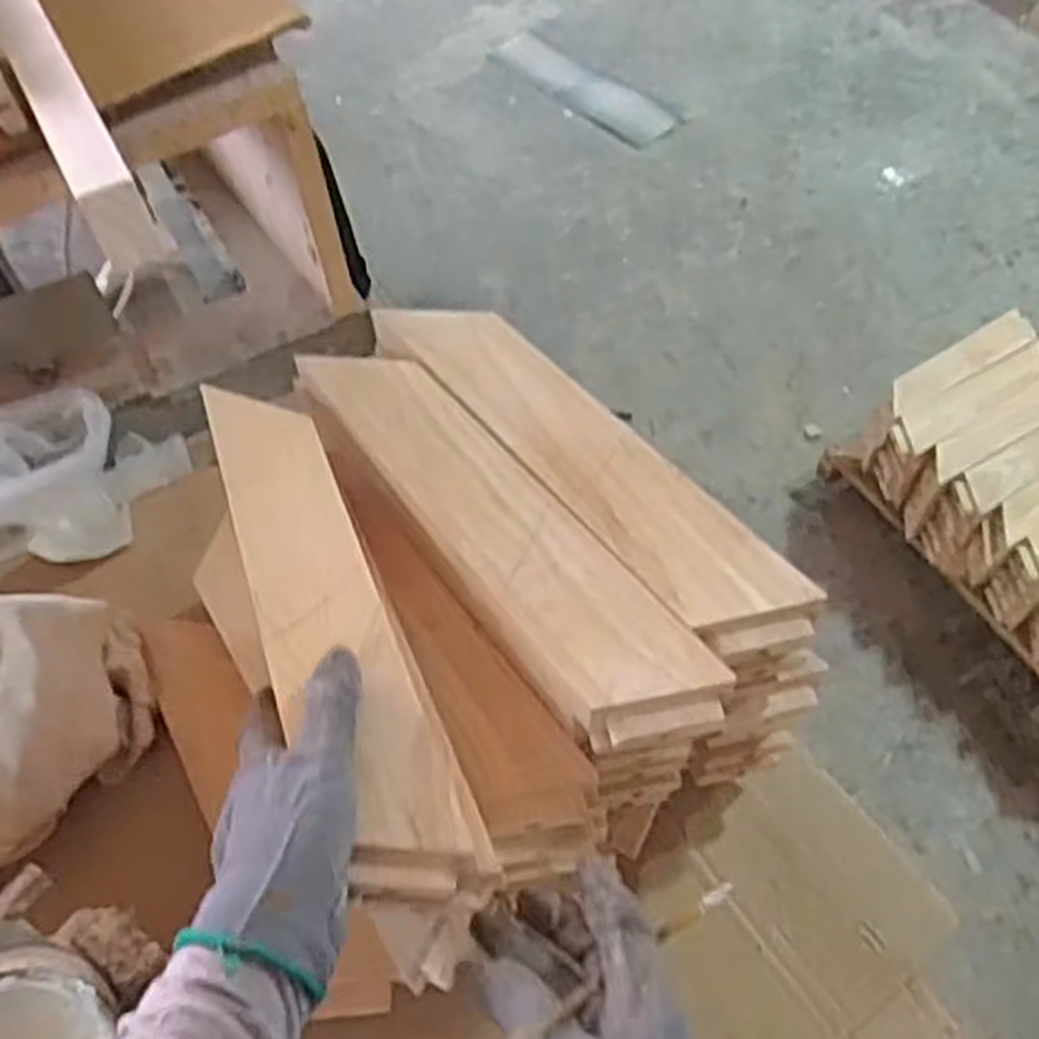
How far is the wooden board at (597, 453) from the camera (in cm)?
52.8
